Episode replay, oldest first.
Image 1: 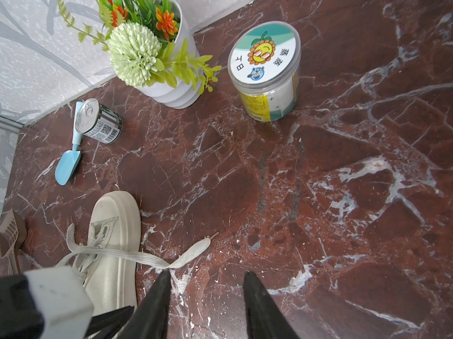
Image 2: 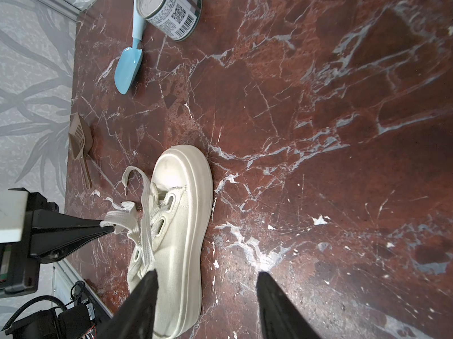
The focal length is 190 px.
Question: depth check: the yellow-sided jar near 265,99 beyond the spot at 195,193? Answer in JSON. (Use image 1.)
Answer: {"result": false}

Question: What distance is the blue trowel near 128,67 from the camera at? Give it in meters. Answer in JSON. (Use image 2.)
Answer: {"result_m": 0.356}

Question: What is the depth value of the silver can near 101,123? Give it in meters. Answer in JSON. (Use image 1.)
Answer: {"result_m": 0.371}

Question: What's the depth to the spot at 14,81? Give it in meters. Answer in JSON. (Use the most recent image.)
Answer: {"result_m": 0.479}

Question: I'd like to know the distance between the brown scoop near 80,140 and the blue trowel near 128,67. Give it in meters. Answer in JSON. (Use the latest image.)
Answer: {"result_m": 0.250}

